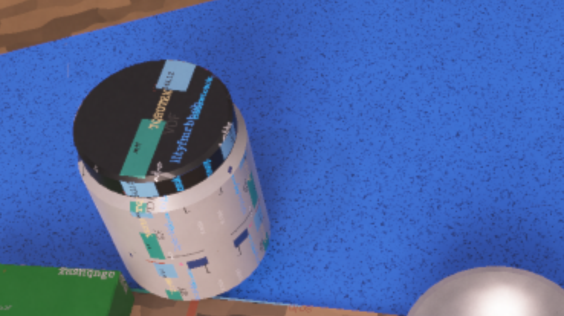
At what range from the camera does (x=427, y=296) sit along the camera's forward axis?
0.465m

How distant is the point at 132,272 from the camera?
1.685 feet

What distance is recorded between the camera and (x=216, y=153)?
44.4 centimetres

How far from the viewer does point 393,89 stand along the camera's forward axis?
0.593 metres

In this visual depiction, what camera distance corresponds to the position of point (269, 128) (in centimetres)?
58.6

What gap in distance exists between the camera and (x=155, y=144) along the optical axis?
1.468 ft

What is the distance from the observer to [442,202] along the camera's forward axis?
53.8 centimetres
